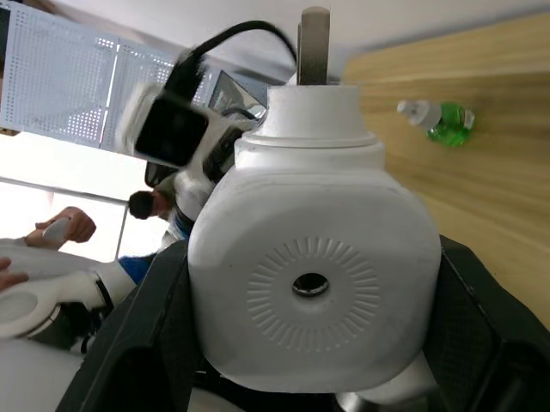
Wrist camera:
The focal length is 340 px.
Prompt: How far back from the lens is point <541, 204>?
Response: 266 millimeters

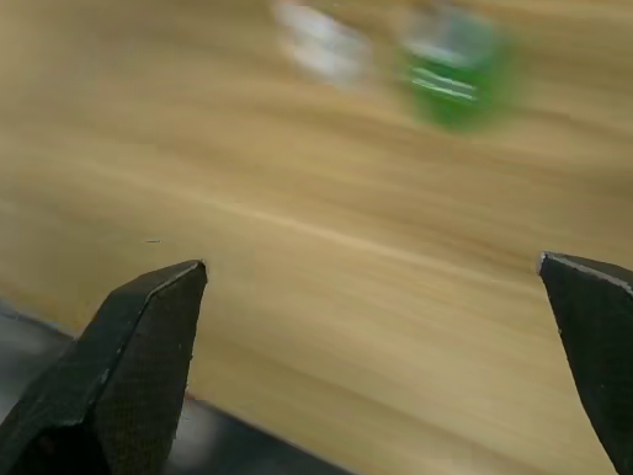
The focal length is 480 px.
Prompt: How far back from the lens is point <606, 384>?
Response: 76 millimeters

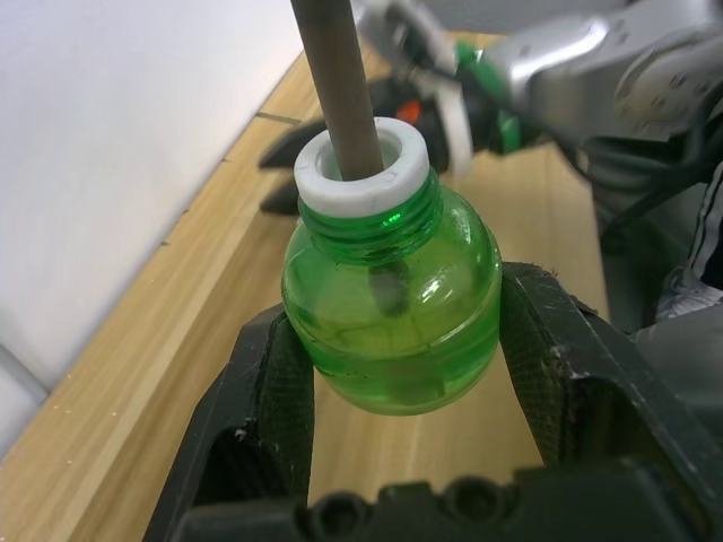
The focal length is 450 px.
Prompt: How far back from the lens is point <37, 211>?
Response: 245 millimeters

